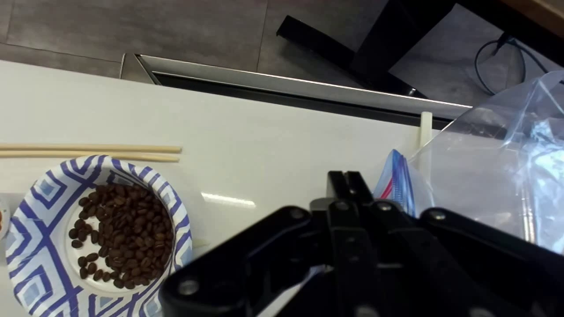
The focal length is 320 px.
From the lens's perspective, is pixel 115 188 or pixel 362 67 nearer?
pixel 115 188

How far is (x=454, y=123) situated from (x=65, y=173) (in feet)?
1.116

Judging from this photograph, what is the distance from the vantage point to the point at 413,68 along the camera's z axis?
3.706 feet

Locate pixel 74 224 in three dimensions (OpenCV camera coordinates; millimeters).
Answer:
(-200, 62, 308)

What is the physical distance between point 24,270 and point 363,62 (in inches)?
34.90

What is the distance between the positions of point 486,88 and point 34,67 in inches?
49.52

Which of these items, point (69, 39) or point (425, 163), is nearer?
point (425, 163)

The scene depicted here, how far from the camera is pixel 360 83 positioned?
1140 millimetres

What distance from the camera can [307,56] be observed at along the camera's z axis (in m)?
1.204

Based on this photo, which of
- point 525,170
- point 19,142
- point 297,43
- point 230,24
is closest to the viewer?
point 525,170

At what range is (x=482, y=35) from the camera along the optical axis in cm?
113.1

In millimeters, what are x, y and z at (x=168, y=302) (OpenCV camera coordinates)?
(-28, 35, 78)

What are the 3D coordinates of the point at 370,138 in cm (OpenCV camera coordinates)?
(8.3, -2.1, 31.3)

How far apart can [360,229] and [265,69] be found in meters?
1.167

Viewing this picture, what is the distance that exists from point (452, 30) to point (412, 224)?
4.088 ft

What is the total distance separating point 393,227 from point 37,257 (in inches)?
12.36

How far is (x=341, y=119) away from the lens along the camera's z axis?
0.314 metres

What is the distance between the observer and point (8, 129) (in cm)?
31.8

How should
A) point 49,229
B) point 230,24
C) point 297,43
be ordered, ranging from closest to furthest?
point 49,229 → point 297,43 → point 230,24

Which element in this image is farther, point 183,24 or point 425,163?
point 183,24

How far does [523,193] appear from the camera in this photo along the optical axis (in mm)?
226

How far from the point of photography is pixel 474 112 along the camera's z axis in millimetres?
275

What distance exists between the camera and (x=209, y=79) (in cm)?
34.3
